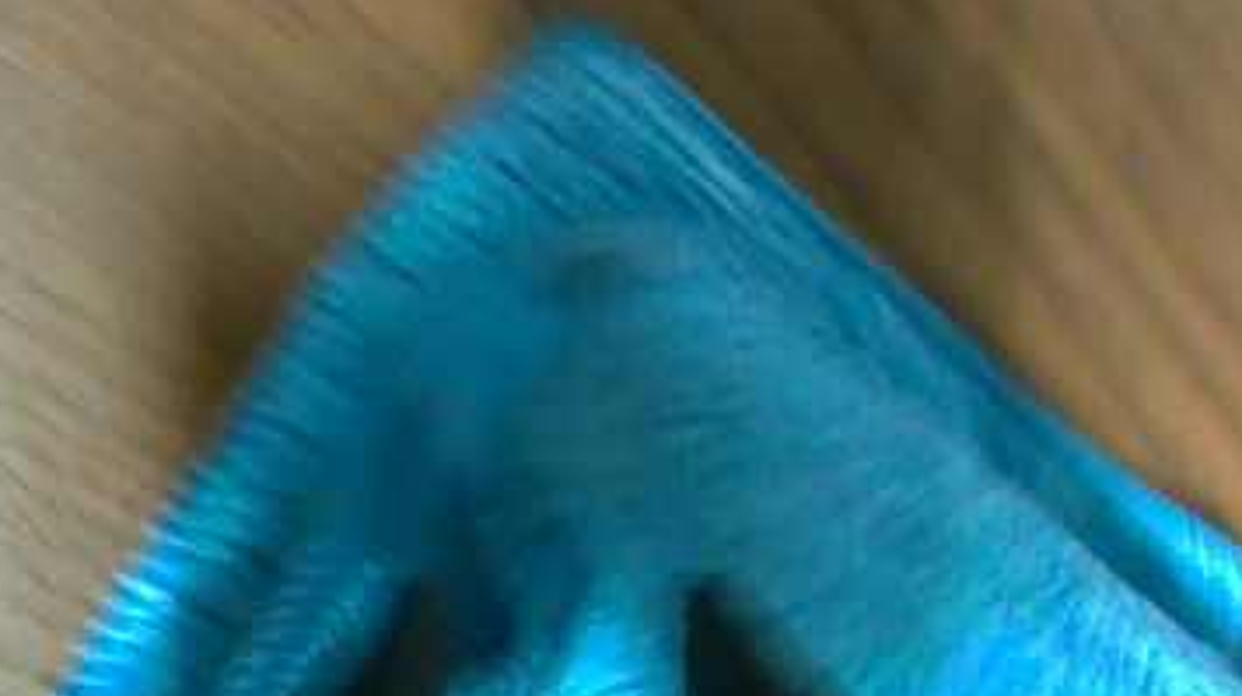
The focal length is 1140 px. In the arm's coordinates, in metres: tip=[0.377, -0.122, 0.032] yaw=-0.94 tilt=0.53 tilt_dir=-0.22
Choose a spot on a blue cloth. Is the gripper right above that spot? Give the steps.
Blue cloth: pixel (607, 393)
Going straight down, the gripper lands at: (384, 473)
Offset right in the image ≈ 0.028 m
Offset up in the image ≈ 0.007 m
Image right, in the arm's axes = (cos(yaw), sin(yaw)) = (cos(-0.94), sin(-0.94)) = (0.590, -0.808)
Image up, in the arm's axes = (-sin(yaw), cos(yaw)) = (0.808, 0.590)
Move = offset right · image right + offset up · image up = 0.028 · (0.590, -0.808) + 0.007 · (0.808, 0.590) = (0.022, -0.018) m
Target = tip + move = (0.377, -0.122) + (0.022, -0.018) = (0.399, -0.140) m
Length of the move = √(0.022² + (-0.018)²) = 0.028 m
Lined up (within 0.02 m)? 0.028 ≥ 0.02, so no
